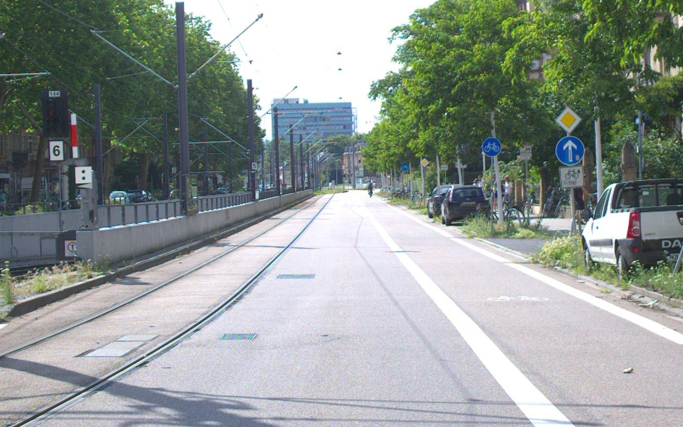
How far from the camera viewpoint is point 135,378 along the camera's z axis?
40.6 feet

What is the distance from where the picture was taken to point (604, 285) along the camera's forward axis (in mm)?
23487

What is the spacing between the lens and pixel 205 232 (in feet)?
150

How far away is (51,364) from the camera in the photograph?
1325 cm

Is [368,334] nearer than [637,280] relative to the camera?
Yes

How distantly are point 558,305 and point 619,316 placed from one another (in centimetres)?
182

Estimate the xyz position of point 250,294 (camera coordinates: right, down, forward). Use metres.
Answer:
(-1.31, 1.16, 22.15)

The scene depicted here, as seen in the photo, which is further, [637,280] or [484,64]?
[484,64]

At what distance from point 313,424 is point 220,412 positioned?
0.88 m

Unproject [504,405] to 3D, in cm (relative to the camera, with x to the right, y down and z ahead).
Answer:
(112, 131, 1056)

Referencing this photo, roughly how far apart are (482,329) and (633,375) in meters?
4.06

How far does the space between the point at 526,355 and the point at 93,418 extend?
500 centimetres

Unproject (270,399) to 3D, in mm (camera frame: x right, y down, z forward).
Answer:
(-500, 1310, 10919)

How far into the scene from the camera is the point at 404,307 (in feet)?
63.8

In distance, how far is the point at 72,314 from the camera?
18990 millimetres

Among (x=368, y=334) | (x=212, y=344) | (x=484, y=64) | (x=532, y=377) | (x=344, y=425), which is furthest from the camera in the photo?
(x=484, y=64)

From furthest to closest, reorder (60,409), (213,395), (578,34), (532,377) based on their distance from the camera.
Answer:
1. (578,34)
2. (532,377)
3. (213,395)
4. (60,409)

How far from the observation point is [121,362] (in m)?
13.4

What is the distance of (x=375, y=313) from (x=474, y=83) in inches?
1169

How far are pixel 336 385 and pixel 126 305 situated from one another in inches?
366

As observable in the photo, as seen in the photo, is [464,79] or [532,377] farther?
[464,79]

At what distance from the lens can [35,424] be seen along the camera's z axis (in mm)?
9876

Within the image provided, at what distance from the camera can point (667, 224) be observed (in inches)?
878
